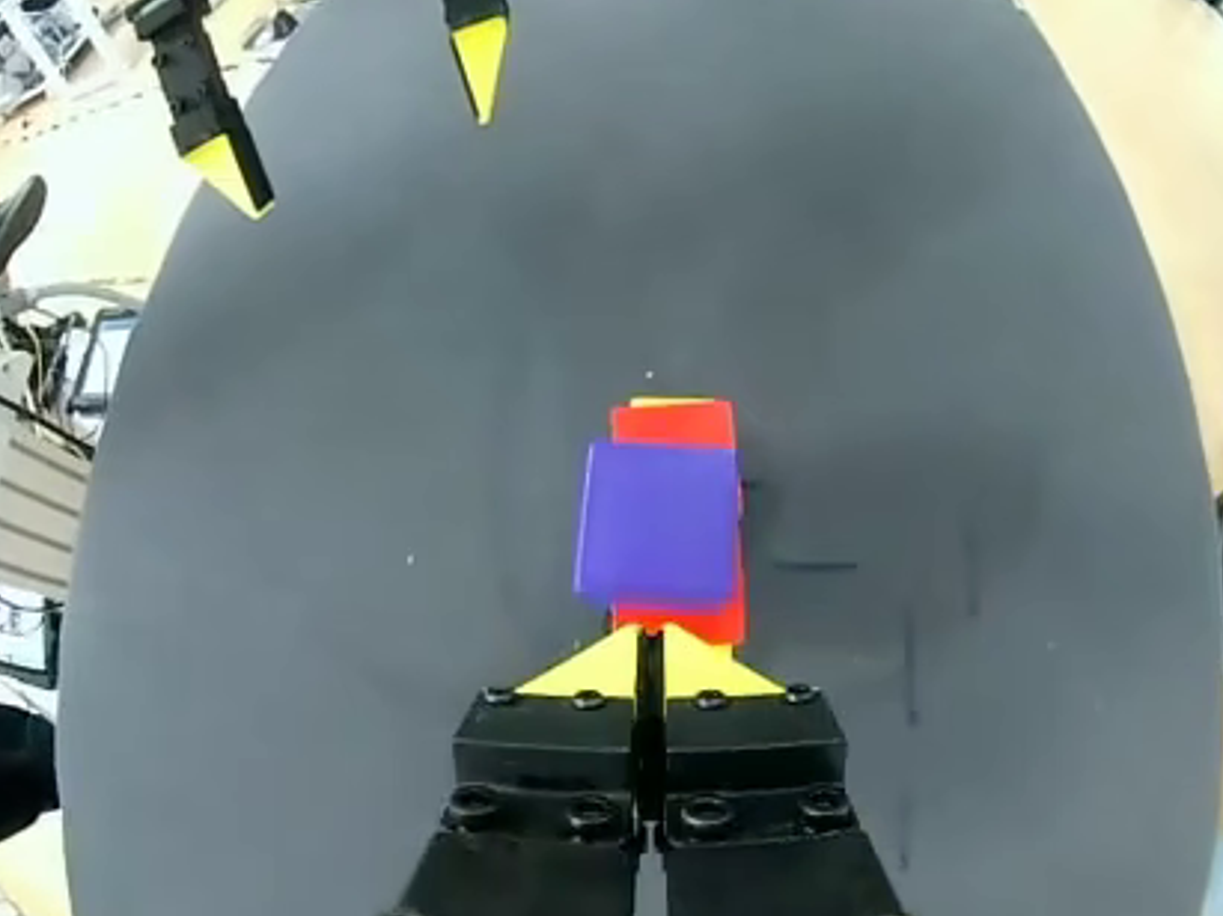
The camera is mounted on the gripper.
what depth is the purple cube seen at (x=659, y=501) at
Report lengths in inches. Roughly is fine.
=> 5 in
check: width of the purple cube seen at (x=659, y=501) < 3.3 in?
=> yes
